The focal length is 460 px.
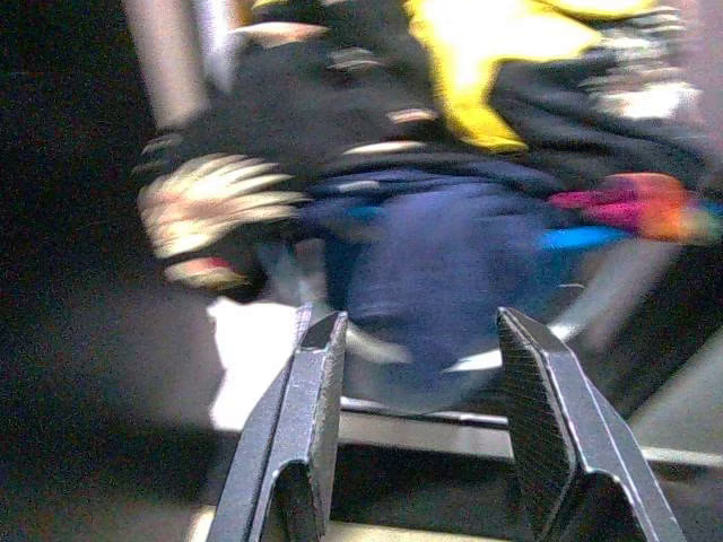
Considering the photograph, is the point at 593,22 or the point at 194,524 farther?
the point at 194,524

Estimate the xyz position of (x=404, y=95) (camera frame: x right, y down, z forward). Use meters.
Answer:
(0.025, -0.118, 0.311)

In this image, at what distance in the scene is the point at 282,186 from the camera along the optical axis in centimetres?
29.8

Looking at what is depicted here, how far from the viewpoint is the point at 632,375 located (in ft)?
2.722

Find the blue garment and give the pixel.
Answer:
[429, 272]

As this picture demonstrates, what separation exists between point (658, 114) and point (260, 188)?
0.291 m

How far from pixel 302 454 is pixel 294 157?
0.251m

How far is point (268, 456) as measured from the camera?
6.9 cm

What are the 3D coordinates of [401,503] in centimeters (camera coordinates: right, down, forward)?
(6.1, 41.9, 83.6)

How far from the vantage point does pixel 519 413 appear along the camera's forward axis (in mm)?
91

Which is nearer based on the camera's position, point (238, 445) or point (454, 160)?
point (238, 445)

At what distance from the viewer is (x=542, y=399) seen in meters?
0.079

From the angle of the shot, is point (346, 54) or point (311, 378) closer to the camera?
point (311, 378)

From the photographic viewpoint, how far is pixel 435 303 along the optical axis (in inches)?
11.03

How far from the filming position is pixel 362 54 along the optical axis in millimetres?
326

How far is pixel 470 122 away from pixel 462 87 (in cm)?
2.6

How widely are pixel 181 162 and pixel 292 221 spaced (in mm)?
98

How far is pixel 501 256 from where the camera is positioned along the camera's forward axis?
0.863 ft
